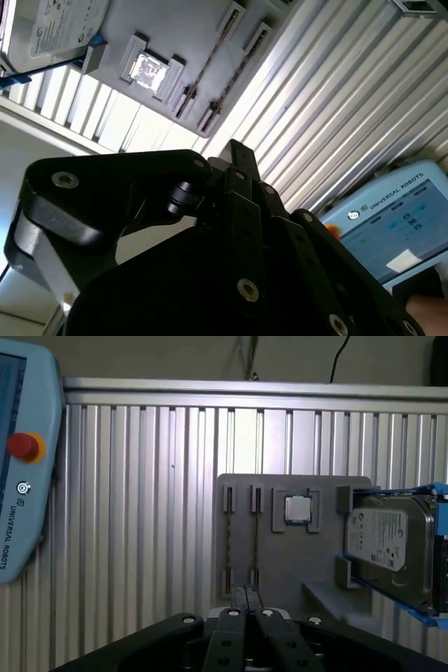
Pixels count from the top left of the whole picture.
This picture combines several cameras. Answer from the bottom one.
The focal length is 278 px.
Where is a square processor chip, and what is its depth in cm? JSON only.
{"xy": [298, 507], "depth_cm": 35.6}
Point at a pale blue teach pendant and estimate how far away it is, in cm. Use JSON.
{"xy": [21, 476], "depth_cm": 33.2}
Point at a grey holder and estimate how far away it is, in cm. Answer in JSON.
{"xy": [280, 559], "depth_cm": 36.9}
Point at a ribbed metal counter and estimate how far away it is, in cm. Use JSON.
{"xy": [140, 510], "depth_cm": 37.4}
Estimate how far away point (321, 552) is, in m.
0.369
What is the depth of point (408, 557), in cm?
24.6
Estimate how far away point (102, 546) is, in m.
0.373
